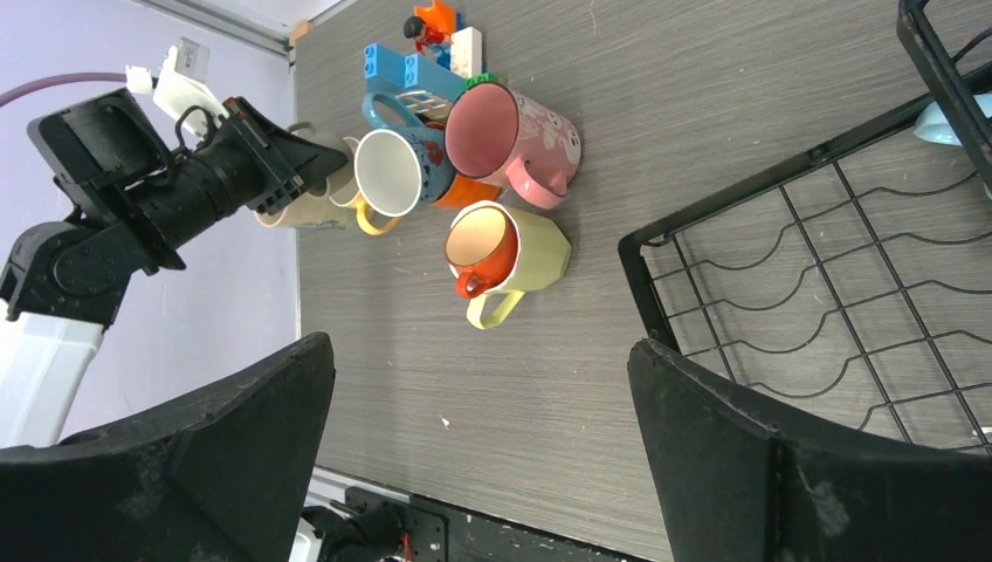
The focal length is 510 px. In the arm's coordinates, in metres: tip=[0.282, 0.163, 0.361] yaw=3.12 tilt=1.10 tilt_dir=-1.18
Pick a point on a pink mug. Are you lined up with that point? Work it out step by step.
Pink mug: at (511, 141)
Where the gripper would land if lowered vertically: (739, 333)
Error right in the picture ≈ -0.150 m
Error up in the picture ≈ 0.164 m
Picture right, in the arm's axes = (cos(yaw), sin(yaw)) = (cos(3.12), sin(3.12)) = (-1.000, 0.022)
Picture up, in the arm's axes = (-sin(yaw), cos(yaw)) = (-0.022, -1.000)
Move = error right · picture right + error up · picture up = -0.150 · (-1.000, 0.022) + 0.164 · (-0.022, -1.000) = (0.146, -0.167) m
Goal = tip + move = (0.282, 0.163) + (0.146, -0.167) = (0.428, -0.004) m
Distance to move = √(0.146² + (-0.167)²) = 0.222 m
Lined up (within 0.02 m)? 0.222 ≥ 0.02, so no
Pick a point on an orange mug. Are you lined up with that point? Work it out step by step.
Orange mug: at (480, 245)
Where the gripper would land if lowered vertically: (739, 333)
Error right in the picture ≈ -0.183 m
Error up in the picture ≈ 0.077 m
Picture right, in the arm's axes = (cos(yaw), sin(yaw)) = (cos(3.12), sin(3.12)) = (-1.000, 0.022)
Picture up, in the arm's axes = (-sin(yaw), cos(yaw)) = (-0.022, -1.000)
Move = error right · picture right + error up · picture up = -0.183 · (-1.000, 0.022) + 0.077 · (-0.022, -1.000) = (0.181, -0.081) m
Goal = tip + move = (0.282, 0.163) + (0.181, -0.081) = (0.463, 0.082) m
Distance to move = √(0.181² + (-0.081)²) = 0.198 m
Lined up (within 0.02 m)? 0.198 ≥ 0.02, so no
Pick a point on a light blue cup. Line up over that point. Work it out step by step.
Light blue cup: at (931, 129)
Where the gripper would land if lowered vertically: (739, 333)
Error right in the picture ≈ 0.123 m
Error up in the picture ≈ 0.126 m
Picture right, in the arm's axes = (cos(yaw), sin(yaw)) = (cos(3.12), sin(3.12)) = (-1.000, 0.022)
Picture up, in the arm's axes = (-sin(yaw), cos(yaw)) = (-0.022, -1.000)
Move = error right · picture right + error up · picture up = 0.123 · (-1.000, 0.022) + 0.126 · (-0.022, -1.000) = (-0.126, -0.123) m
Goal = tip + move = (0.282, 0.163) + (-0.126, -0.123) = (0.156, 0.040) m
Distance to move = √((-0.126)² + (-0.123)²) = 0.176 m
Lined up before moving (within 0.02 m)? 0.176 ≥ 0.02, so no
